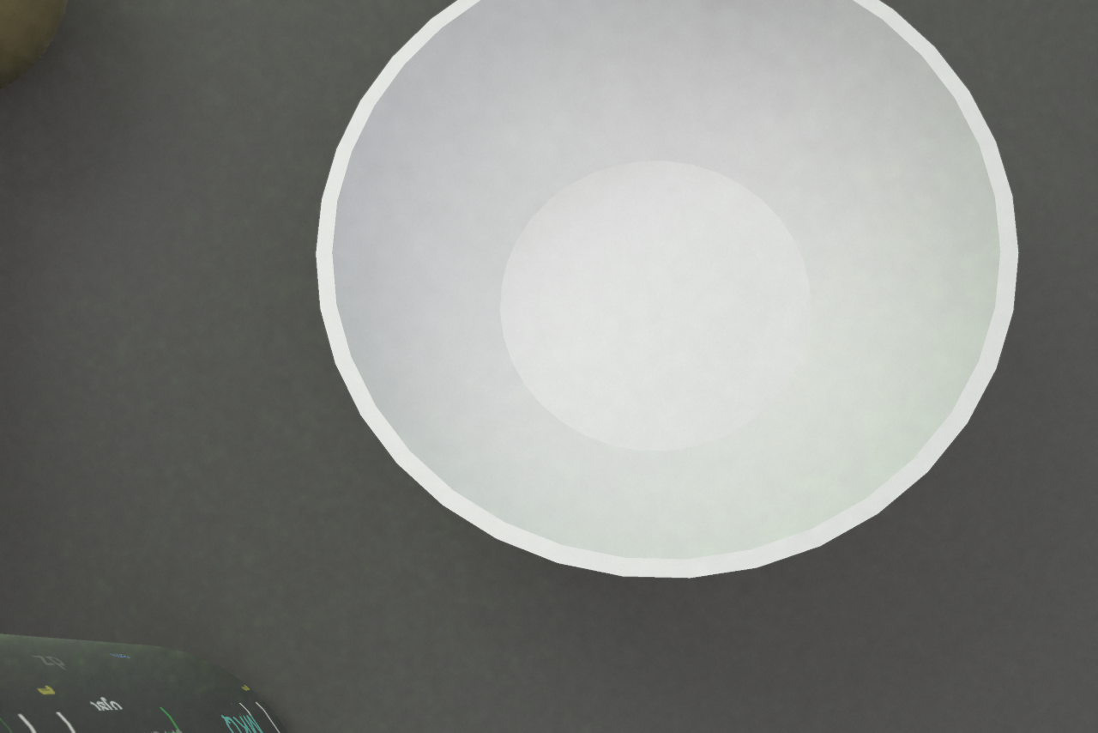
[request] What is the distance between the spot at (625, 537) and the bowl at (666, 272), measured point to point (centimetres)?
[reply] 6.6 centimetres
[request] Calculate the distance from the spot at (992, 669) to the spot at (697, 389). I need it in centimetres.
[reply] 7.8 centimetres
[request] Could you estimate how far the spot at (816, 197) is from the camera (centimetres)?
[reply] 22.0 centimetres
